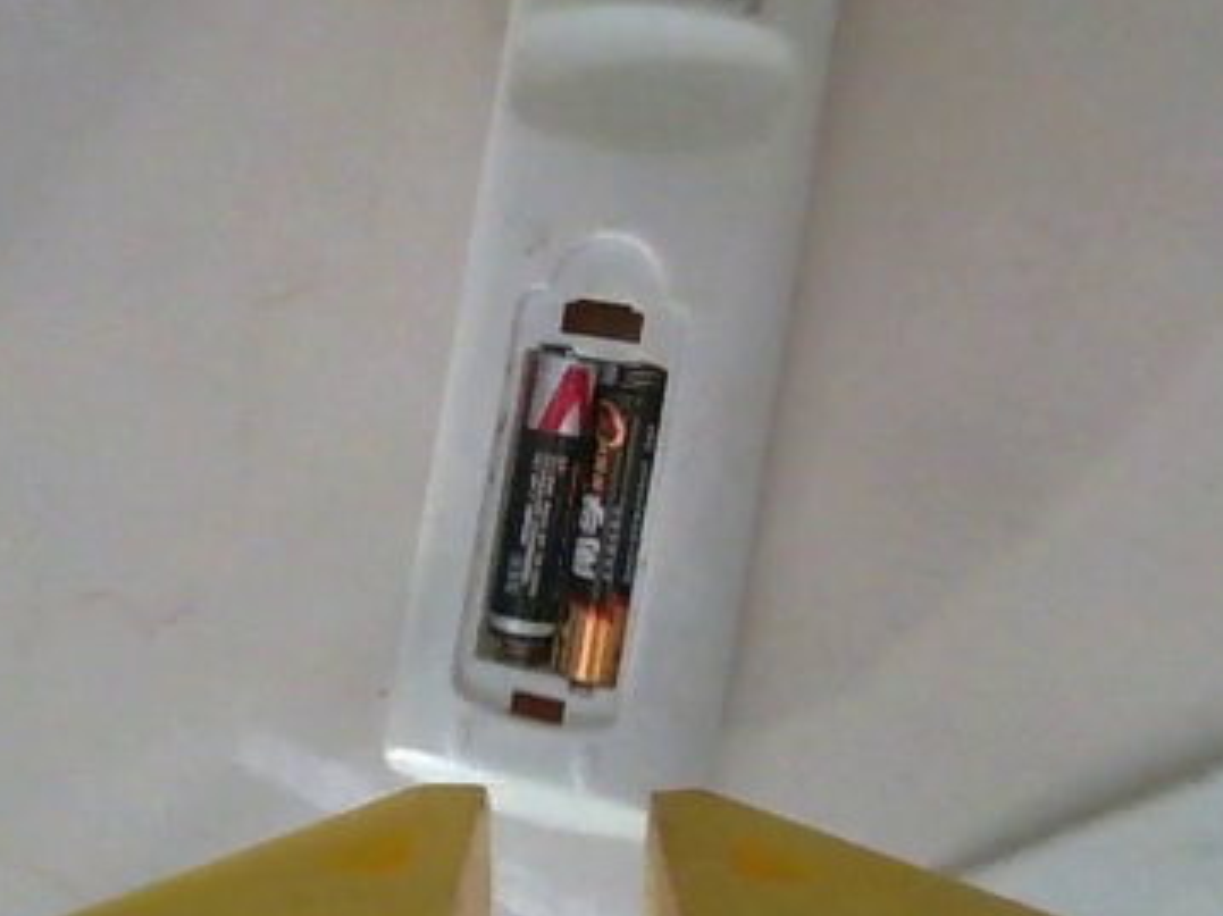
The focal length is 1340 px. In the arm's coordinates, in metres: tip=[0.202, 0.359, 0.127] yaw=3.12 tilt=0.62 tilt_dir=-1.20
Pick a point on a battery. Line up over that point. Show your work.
Battery: pixel (631, 393)
Spot straight below the gripper: (763, 668)
Gap right in the picture ≈ -0.016 m
Gap up in the picture ≈ 0.041 m
Picture right, in the arm's axes = (cos(yaw), sin(yaw)) = (cos(3.12), sin(3.12)) = (-1.000, 0.022)
Picture up, in the arm's axes = (-sin(yaw), cos(yaw)) = (-0.022, -1.000)
Move = gap right × picture right + gap up × picture up = -0.016 × (-1.000, 0.022) + 0.041 × (-0.022, -1.000) = (0.015, -0.041) m
Target = tip + move = (0.202, 0.359) + (0.015, -0.041) = (0.217, 0.318) m
Length of the move = √(0.015² + (-0.041)²) = 0.044 m
Lined up to begin with (within 0.02 m)? 0.044 ≥ 0.02, so no
